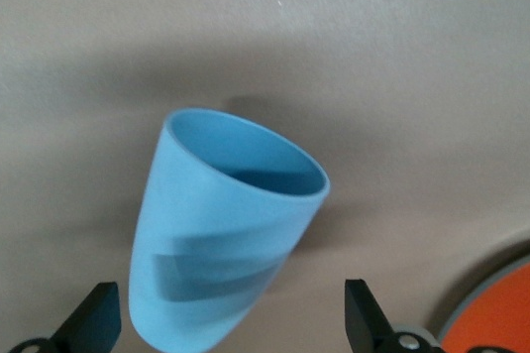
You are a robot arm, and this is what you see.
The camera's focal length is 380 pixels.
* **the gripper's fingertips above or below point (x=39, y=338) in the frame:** above
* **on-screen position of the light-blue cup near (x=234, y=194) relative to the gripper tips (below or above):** above
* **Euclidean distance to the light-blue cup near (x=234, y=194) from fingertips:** 5 cm
